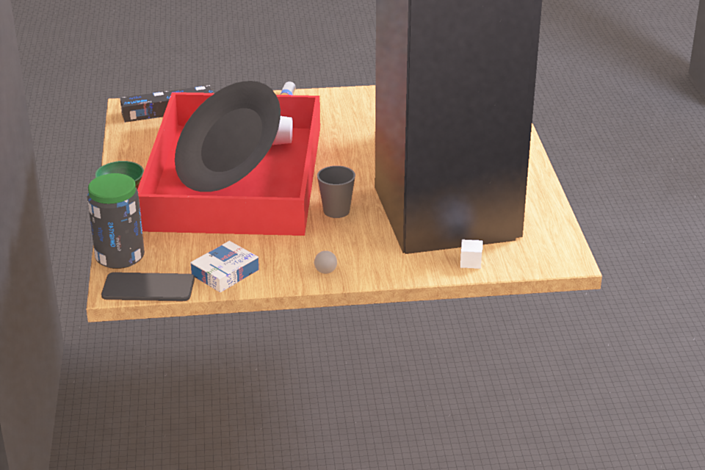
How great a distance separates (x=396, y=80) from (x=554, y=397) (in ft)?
3.548

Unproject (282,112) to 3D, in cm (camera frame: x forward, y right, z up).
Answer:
(269.1, -14.2, 24.8)

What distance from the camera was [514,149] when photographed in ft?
7.414

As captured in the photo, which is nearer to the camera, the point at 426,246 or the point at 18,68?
the point at 426,246

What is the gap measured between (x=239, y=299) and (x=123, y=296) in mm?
193

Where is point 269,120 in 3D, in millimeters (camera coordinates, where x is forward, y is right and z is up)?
(2437, -152, 211)

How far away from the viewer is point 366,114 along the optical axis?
2.766m

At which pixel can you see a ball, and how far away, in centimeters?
(325,262), 225.7 centimeters

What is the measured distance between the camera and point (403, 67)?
7.086ft

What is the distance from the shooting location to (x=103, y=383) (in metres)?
3.060

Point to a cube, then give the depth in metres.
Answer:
(471,254), 2.279 metres

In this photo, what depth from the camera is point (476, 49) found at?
2140 mm

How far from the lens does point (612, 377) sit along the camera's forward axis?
121.00 inches

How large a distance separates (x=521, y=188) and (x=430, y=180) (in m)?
0.171

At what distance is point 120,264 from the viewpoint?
2.286 m

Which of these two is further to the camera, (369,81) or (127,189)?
(369,81)

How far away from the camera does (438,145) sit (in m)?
2.224

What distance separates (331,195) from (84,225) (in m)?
1.406

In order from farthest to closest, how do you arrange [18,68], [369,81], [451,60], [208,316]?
[369,81] → [208,316] → [18,68] → [451,60]
